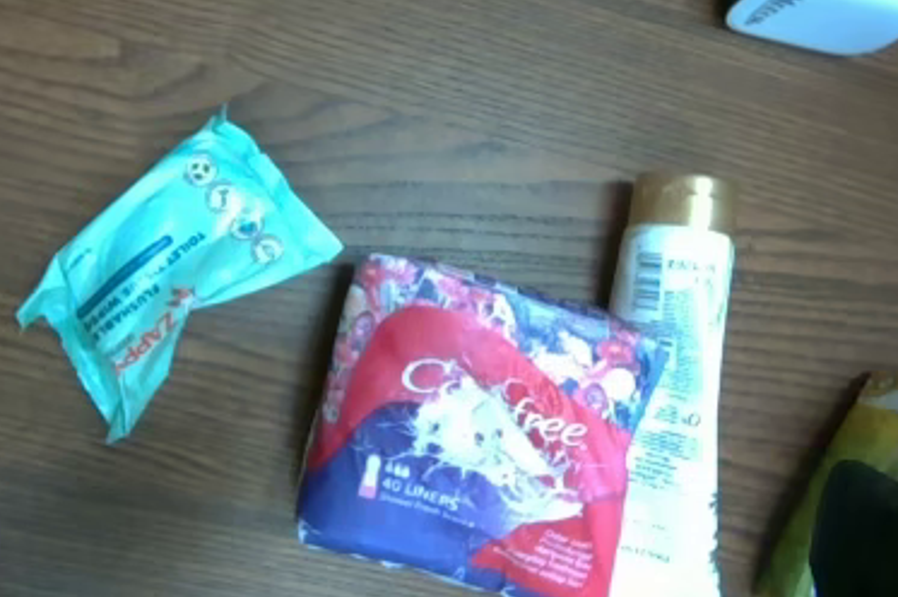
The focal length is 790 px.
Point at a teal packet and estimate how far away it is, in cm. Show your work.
Position in the image: (210, 234)
Edges: (70, 359), (282, 177)
Apparent size = sqrt((282 - 70)**2 + (359 - 177)**2) = 279 px
Physical size ~ 12.0 cm
Distance from the camera = focal length * physical size / apparent size = 790 * 12.0 / 279 = 34.0 cm
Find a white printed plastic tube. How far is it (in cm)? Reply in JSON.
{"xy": [677, 246], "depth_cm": 34.0}
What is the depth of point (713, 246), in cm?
34.0
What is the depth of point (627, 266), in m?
0.355
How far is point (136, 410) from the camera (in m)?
0.340
